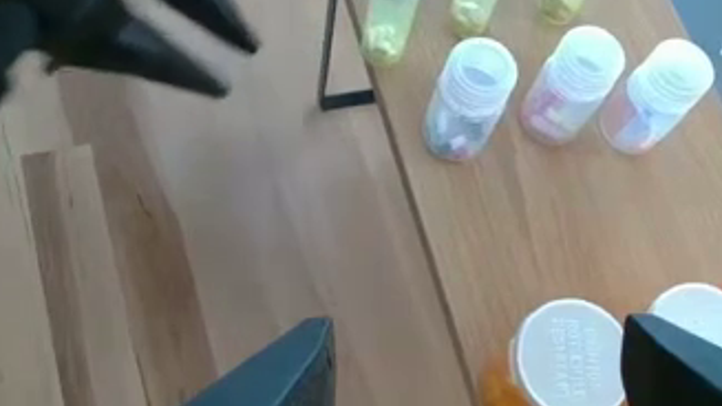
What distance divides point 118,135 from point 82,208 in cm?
5.7

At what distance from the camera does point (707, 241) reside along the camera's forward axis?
0.361m

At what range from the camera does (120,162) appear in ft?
1.635

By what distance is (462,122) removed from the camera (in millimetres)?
332

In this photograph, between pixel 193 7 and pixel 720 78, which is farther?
pixel 720 78

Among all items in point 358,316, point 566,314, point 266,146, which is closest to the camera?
point 566,314

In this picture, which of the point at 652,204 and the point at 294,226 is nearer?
the point at 652,204

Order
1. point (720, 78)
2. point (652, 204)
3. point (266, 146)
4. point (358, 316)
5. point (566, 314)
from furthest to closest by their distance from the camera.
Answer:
point (720, 78)
point (266, 146)
point (358, 316)
point (652, 204)
point (566, 314)

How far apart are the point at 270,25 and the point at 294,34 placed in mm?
20

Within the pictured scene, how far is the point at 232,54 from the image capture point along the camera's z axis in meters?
0.545

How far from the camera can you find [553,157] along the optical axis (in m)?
0.371

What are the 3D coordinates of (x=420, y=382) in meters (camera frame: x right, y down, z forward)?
(0.040, 0.117, 0.461)

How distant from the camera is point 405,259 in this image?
0.494 meters

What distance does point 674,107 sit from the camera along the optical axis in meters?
0.333

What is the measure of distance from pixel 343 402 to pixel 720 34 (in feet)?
5.683

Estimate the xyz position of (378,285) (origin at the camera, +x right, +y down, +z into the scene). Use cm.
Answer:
(1.3, 5.6, 48.4)

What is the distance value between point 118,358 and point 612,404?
1.009 feet

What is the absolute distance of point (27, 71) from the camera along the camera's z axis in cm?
51.8

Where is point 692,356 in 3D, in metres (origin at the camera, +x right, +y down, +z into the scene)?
(0.041, 0.019, 0.085)

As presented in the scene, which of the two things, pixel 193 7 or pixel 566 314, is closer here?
pixel 566 314

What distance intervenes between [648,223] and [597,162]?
42 millimetres

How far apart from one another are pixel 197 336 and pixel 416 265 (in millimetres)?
151

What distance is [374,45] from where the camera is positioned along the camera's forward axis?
38.1cm
